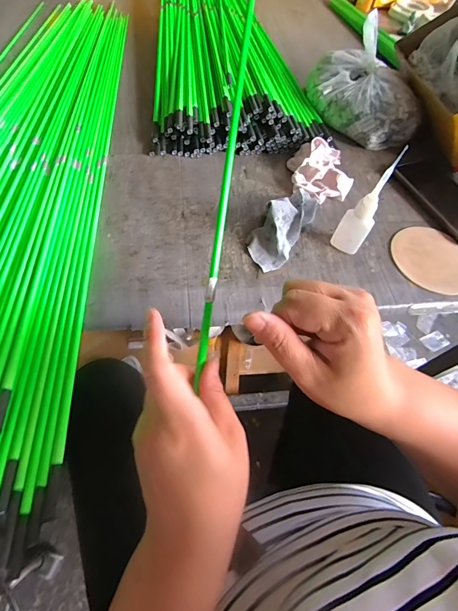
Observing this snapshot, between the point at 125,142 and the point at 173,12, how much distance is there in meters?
0.383

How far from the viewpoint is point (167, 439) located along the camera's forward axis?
19.6cm

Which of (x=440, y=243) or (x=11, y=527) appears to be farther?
(x=440, y=243)

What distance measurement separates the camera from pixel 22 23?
0.651 m

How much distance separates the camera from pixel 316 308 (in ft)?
0.653

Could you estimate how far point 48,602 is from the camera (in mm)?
881

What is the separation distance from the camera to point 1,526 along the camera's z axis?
0.271m

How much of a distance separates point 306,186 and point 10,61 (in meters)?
0.591

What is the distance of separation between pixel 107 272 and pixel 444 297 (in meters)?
0.404

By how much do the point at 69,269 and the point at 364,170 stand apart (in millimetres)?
452

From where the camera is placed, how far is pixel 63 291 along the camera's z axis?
0.370 meters

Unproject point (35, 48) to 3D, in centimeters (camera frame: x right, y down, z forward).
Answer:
(-36.7, -48.8, 59.0)

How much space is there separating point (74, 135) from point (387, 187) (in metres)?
0.485

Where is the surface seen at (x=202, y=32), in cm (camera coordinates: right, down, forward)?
(-5.1, -53.1, 61.3)

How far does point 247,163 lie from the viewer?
1.663 ft

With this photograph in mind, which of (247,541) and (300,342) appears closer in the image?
(300,342)

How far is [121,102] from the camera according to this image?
1.804 ft

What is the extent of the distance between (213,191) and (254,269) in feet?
0.456

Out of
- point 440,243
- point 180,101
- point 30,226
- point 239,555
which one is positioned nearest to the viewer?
point 239,555

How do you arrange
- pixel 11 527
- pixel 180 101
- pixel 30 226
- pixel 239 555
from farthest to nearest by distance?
1. pixel 180 101
2. pixel 30 226
3. pixel 239 555
4. pixel 11 527

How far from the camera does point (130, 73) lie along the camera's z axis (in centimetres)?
60.4

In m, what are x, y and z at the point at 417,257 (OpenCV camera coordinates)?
(0.245, -0.064, 0.444)

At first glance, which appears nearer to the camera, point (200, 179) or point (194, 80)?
point (200, 179)
